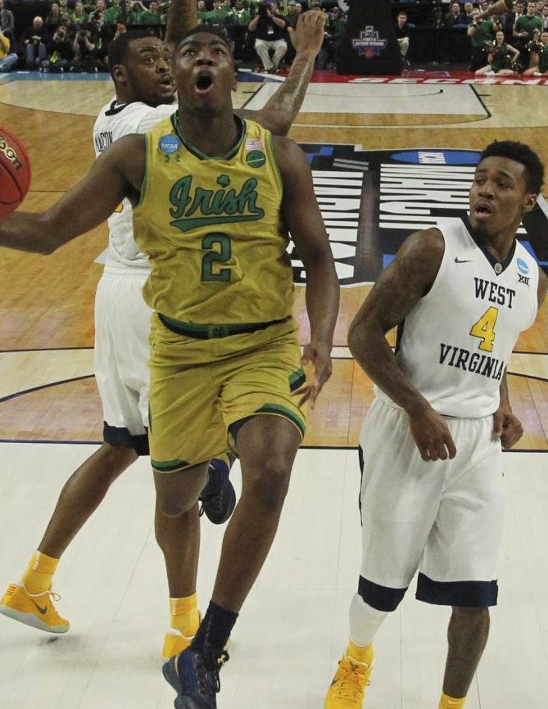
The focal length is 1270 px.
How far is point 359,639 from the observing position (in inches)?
156

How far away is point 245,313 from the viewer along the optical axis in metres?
3.79

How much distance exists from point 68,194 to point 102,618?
1713 mm

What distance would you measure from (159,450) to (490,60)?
71.7ft

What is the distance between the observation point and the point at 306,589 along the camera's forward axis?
193 inches

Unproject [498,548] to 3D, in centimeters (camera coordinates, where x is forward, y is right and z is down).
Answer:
(366, 64, 55)

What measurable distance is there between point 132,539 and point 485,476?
6.96 feet

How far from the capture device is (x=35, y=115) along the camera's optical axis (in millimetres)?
17874

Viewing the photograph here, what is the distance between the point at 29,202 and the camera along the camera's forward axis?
12.1 m

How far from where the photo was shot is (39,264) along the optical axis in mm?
10202

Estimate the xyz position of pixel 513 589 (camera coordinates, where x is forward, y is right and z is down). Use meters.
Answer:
(4.90, 0.92, 0.90)

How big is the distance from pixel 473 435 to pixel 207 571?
1.76m

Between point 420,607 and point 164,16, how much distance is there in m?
21.1

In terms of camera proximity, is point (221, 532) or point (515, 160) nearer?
point (515, 160)

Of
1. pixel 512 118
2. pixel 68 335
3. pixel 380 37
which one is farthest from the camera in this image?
pixel 380 37

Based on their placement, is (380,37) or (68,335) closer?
(68,335)

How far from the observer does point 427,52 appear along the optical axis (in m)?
25.7

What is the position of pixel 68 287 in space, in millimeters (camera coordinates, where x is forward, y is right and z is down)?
(9428, -1529, -496)

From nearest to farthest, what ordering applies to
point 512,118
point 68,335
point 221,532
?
point 221,532 → point 68,335 → point 512,118

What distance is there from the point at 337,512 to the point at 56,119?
42.4 ft

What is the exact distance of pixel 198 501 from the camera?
4.45 m

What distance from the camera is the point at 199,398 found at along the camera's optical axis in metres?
3.82

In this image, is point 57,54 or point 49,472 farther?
point 57,54
